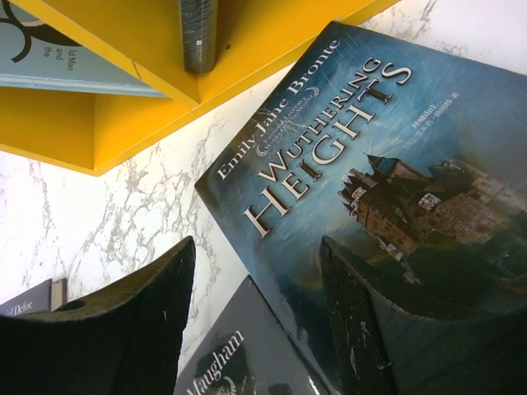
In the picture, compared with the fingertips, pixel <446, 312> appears lower.
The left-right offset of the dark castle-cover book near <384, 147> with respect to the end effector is 6 centimetres right.
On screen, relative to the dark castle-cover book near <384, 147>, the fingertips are lower.
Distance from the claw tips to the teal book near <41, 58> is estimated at 24 centimetres.
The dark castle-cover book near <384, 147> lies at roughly 15 centimetres from the camera.
